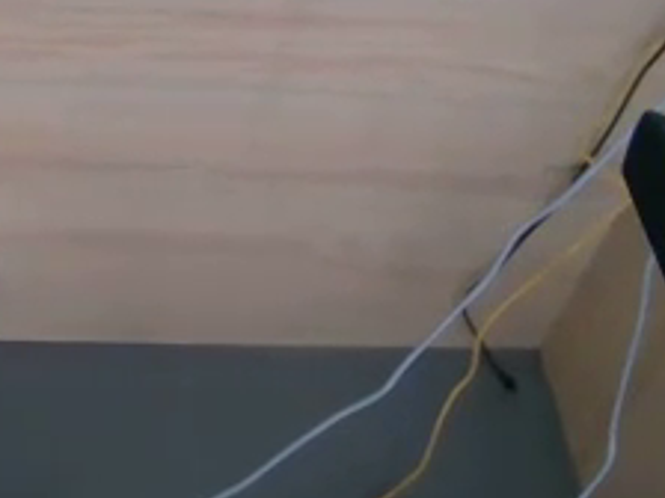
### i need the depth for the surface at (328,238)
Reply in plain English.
The camera sees the surface at (328,238) at a depth of 1.119 metres.

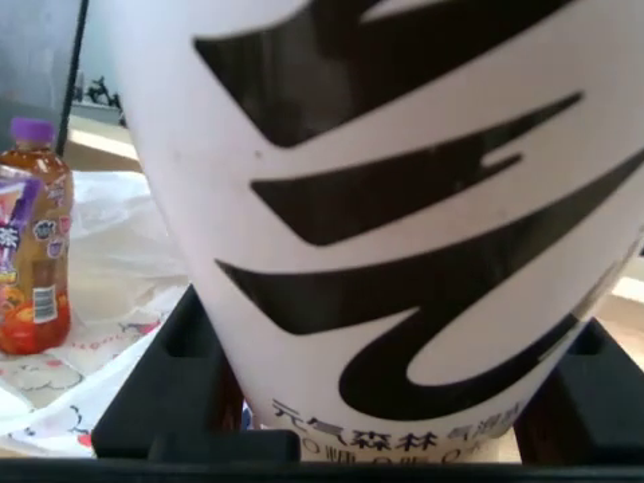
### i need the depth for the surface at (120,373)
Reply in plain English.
The camera sees the surface at (120,373) at a depth of 0.311 metres.

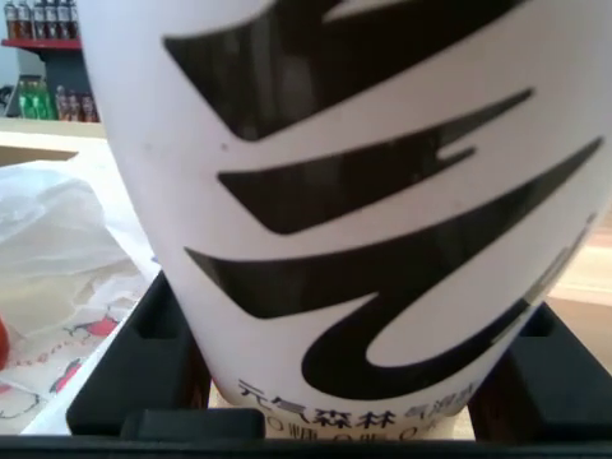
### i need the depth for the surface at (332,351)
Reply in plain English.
The camera sees the surface at (332,351) at a depth of 0.061 metres.

